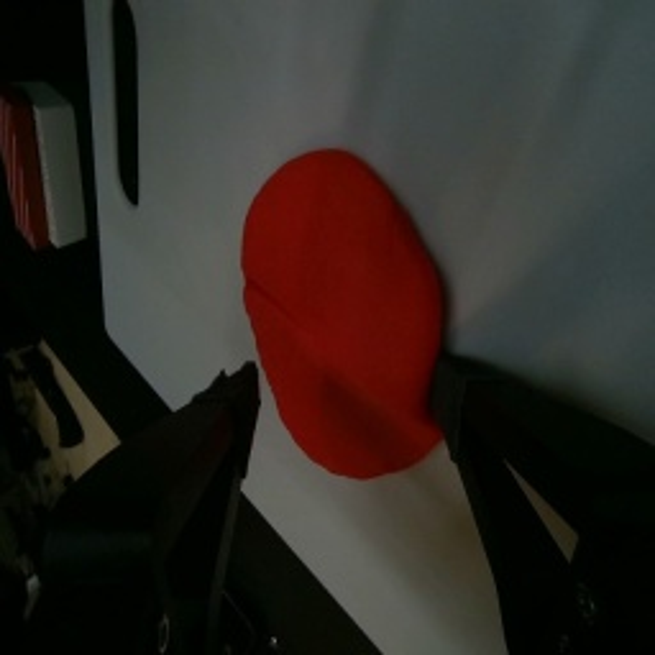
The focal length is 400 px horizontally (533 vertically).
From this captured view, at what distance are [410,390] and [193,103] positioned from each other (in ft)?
0.506

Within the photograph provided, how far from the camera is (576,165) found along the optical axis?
119mm

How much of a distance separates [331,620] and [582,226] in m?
0.223

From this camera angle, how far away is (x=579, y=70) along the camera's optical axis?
0.369ft

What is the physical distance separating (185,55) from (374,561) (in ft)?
0.721

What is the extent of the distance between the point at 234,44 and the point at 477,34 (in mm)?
110

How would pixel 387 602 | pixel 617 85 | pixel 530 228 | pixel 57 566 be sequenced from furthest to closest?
1. pixel 387 602
2. pixel 530 228
3. pixel 617 85
4. pixel 57 566

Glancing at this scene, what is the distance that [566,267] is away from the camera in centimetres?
12.7

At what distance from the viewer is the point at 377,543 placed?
0.691 feet

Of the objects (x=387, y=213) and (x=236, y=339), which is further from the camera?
(x=236, y=339)

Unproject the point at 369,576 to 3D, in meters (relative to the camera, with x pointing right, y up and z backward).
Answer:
(0.022, -0.104, -0.221)

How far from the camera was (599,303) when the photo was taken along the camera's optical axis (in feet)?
0.408

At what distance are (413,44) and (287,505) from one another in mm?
198

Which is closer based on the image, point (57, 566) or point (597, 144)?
point (57, 566)

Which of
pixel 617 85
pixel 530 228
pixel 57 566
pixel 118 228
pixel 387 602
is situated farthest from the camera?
pixel 118 228

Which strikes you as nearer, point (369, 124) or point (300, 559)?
point (369, 124)

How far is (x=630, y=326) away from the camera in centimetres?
12.1

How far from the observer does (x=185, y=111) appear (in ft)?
0.691

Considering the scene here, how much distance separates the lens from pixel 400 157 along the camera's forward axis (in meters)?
0.150

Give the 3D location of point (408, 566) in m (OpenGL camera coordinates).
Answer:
(0.040, -0.091, -0.202)

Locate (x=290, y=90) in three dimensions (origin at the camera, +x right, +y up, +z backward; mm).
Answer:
(-17, 75, -171)

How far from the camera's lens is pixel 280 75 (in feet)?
0.563

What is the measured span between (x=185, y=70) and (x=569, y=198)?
0.593 feet
